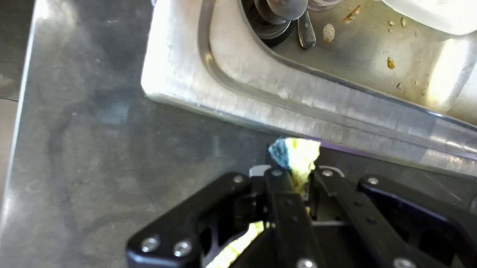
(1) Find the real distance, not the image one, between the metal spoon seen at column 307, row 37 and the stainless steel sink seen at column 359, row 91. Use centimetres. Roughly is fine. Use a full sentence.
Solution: The distance separating the metal spoon seen at column 307, row 37 and the stainless steel sink seen at column 359, row 91 is roughly 14 centimeters.
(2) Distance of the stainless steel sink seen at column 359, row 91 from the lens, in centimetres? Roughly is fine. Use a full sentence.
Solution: From the lens, the stainless steel sink seen at column 359, row 91 is about 19 centimeters away.
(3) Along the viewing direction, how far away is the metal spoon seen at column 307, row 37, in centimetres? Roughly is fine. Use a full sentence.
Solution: From the viewpoint of this photo, the metal spoon seen at column 307, row 37 is 31 centimeters away.
